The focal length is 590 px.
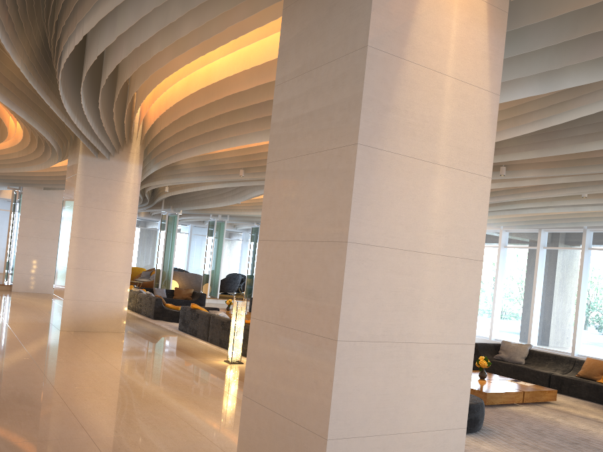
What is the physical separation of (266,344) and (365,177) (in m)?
1.53

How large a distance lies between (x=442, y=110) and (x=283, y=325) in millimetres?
1896

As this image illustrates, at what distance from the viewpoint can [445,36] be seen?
4.14 metres

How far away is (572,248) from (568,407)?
7.73m

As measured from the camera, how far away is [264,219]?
474 cm

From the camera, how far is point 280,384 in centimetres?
419

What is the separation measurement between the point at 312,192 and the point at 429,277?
101 centimetres

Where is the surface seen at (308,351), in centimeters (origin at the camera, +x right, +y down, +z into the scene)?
(4, 85, 393)

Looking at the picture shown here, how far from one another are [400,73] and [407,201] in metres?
0.84

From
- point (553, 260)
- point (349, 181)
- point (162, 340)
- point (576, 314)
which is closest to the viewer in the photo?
point (349, 181)

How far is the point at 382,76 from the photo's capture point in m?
3.86

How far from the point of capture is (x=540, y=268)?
16031 millimetres

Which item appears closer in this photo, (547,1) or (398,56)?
(398,56)

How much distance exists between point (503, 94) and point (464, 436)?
10.9ft

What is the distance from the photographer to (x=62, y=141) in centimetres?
1235

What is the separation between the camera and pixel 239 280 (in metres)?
28.1

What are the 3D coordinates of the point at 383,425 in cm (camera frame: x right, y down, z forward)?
(54, 133, 384)

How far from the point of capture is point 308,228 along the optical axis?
13.5 feet

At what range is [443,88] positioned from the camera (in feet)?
13.6

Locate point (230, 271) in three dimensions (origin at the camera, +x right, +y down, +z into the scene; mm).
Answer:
(-3876, 2502, 32392)

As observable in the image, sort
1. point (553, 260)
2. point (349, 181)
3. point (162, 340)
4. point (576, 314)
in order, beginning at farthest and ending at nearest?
1. point (553, 260)
2. point (576, 314)
3. point (162, 340)
4. point (349, 181)

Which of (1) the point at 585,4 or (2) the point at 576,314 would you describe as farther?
(2) the point at 576,314

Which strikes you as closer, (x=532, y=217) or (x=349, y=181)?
(x=349, y=181)
